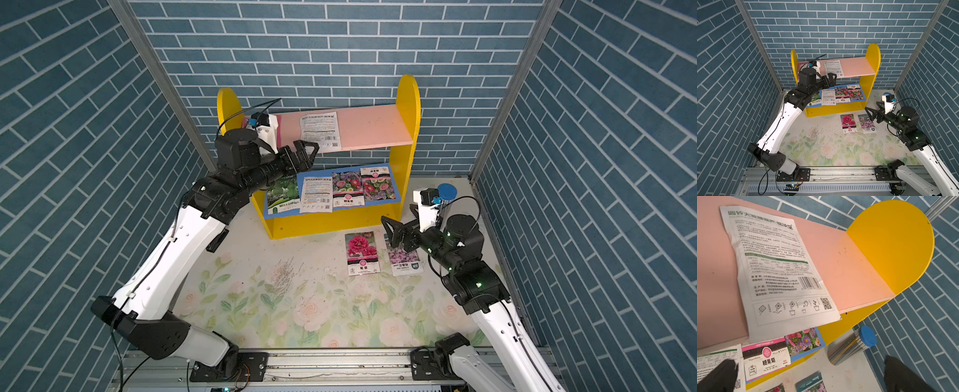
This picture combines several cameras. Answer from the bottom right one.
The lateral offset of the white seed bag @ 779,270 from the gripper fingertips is 3.5 centimeters to the left.
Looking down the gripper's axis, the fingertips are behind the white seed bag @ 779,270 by 10.6 centimeters.
